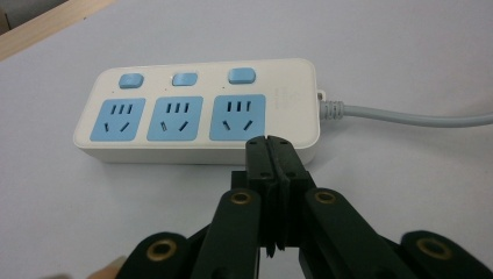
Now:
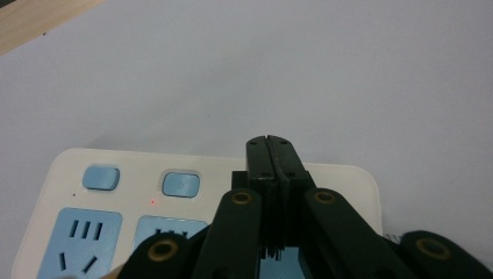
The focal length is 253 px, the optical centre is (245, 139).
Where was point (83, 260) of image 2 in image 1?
[120, 125]
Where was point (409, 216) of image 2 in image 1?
[347, 103]
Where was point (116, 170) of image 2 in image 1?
[141, 75]
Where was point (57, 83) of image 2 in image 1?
[94, 46]
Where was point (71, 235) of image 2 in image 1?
[112, 113]
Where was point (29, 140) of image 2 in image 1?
[75, 82]
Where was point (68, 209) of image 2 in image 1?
[109, 100]
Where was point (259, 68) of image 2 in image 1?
[241, 24]
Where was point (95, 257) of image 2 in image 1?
[128, 122]
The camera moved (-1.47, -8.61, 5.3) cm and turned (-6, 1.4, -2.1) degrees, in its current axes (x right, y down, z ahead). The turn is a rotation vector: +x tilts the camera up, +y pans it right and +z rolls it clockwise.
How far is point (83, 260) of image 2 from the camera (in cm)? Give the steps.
Same point in image 1: (120, 125)
Lens distortion: small
Without the rotation = (120, 125) rotated by (6, -1.4, 2.1) degrees = (112, 93)
Parallax in y = 93 - 260 = -167 px
Pixels from centre = 93 - 139 = -46 px
Depth = (focal length * move down - pixels from centre * move ahead) / parallax = (253 * (-8.61) - (-46) * 5.3) / (-167) = (-2178.33 - (-243.8)) / (-167) = -1934.53 / (-167) = 11.6 cm
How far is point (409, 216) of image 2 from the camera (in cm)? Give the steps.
Same point in image 1: (347, 103)
Lens distortion: small
Without the rotation = (347, 103) rotated by (6, -1.4, 2.1) degrees = (344, 80)
Parallax in y = 80 - 216 = -136 px
Pixels from centre = 80 - 139 = -59 px
Depth = (focal length * move down - pixels from centre * move ahead) / parallax = (253 * (-8.61) - (-59) * 5.3) / (-136) = (-2178.33 - (-312.7)) / (-136) = -1865.63 / (-136) = 13.7 cm
